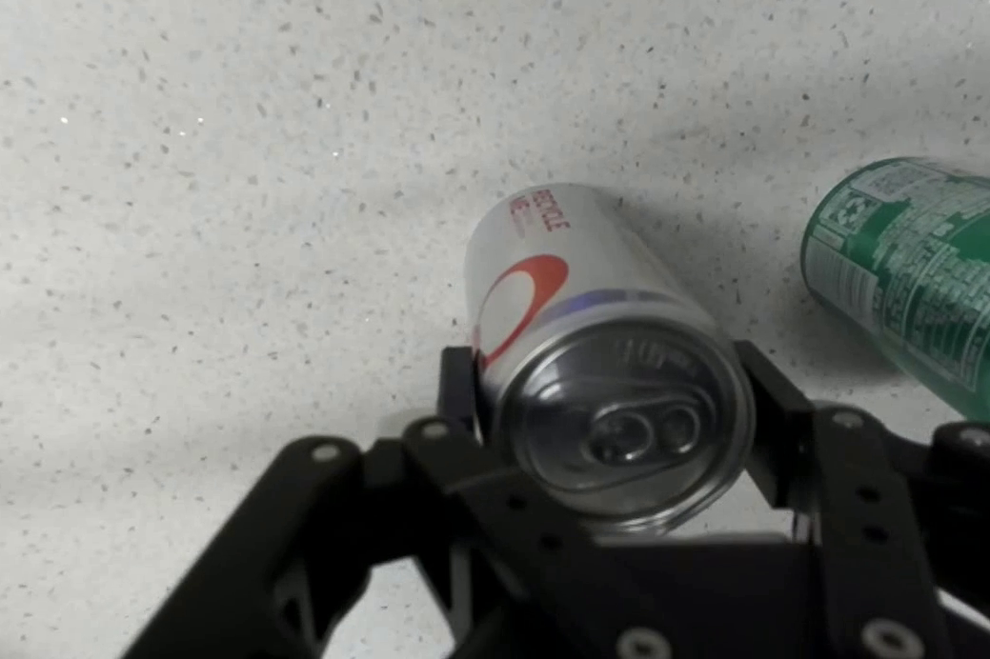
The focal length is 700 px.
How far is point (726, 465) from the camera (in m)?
0.147
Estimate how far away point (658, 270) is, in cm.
16.1
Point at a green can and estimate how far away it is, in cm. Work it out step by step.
Position in the image: (936, 243)
Edge pixels: (927, 385), (988, 178)
Size in pixels = sqrt((988 - 927)**2 + (385 - 178)**2) = 216 px
True size ~ 5.8 cm
Distance from the camera = focal length * true size / size in pixels = 700 * 5.8 / 216 = 18.8 cm
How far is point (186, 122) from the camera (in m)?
0.212
